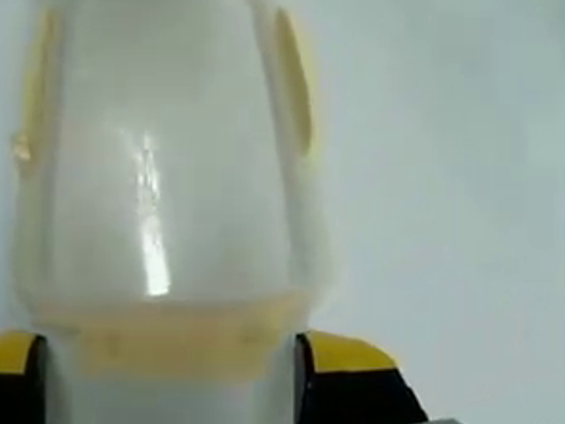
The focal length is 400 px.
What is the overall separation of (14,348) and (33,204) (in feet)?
0.20

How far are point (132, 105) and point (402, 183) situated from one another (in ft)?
0.40

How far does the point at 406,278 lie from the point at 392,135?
0.216ft

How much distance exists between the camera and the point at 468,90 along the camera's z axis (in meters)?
0.22

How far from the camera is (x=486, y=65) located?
0.23 meters

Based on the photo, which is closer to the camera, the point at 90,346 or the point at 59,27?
the point at 90,346

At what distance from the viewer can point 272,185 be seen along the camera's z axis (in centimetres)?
15.8

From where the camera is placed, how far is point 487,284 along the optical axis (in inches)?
7.13

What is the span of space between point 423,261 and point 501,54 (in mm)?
178

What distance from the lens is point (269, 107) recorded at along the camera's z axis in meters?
0.17

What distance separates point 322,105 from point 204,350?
4.51 inches

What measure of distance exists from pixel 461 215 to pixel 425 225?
0.083 feet

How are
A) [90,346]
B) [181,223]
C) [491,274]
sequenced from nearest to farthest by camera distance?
1. [90,346]
2. [181,223]
3. [491,274]

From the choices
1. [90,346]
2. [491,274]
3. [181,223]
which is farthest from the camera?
[491,274]

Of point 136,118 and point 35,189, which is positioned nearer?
point 35,189

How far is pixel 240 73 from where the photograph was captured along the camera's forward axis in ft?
0.56

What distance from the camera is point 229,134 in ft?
0.52

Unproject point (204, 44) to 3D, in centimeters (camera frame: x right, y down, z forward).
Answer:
(-3.3, -7.6, 16.8)

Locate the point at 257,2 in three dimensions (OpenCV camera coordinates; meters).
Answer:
(-0.008, -0.106, 0.187)

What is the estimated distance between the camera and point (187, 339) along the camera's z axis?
0.13 meters

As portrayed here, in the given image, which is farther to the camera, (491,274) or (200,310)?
(491,274)

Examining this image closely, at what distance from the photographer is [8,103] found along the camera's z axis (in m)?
0.13

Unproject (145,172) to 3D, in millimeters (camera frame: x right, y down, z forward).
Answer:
(-51, -15, 143)
